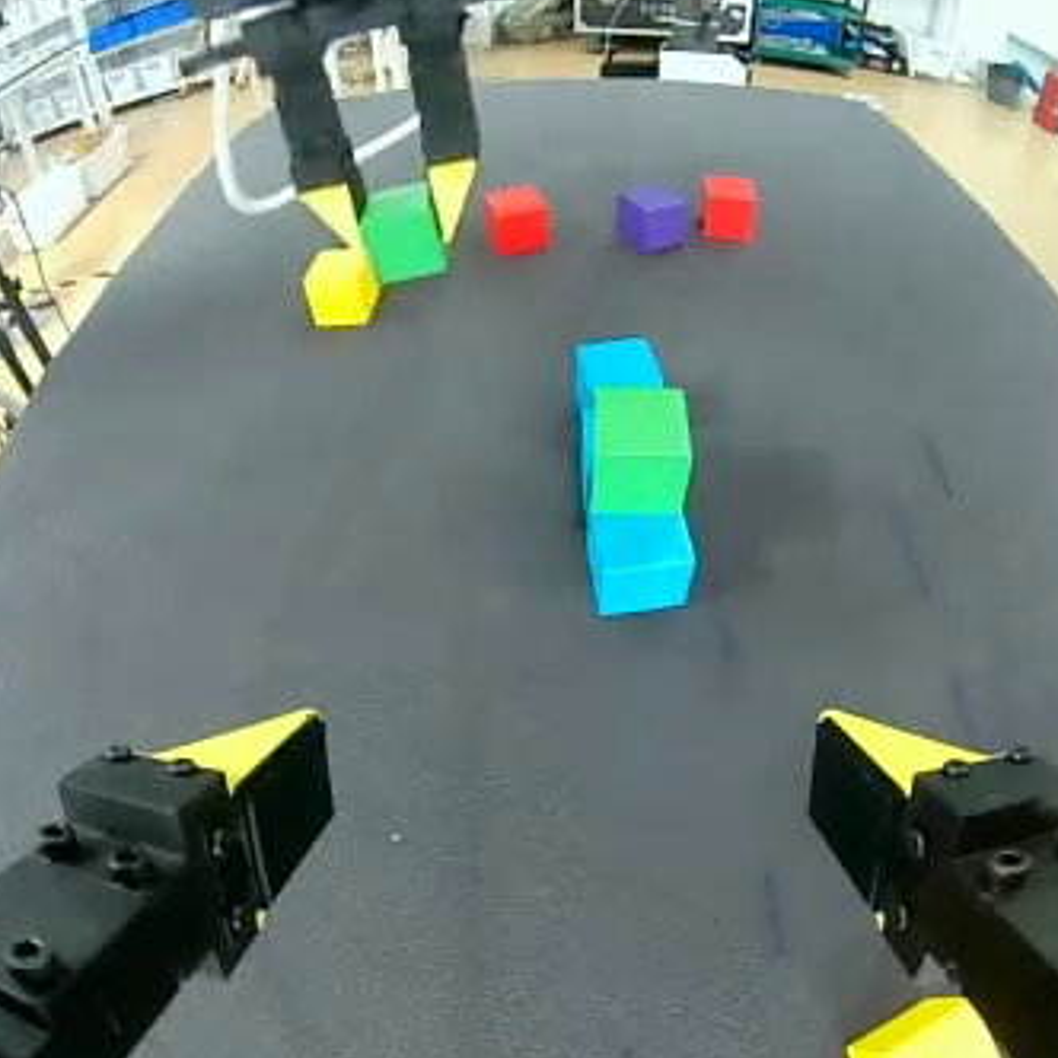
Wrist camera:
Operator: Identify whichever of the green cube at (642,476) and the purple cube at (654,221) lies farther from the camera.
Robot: the purple cube
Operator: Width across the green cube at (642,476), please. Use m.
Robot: 0.029 m
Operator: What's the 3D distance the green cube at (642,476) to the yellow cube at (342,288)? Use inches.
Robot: 8.1 in
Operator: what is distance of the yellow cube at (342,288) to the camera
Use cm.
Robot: 31.7 cm
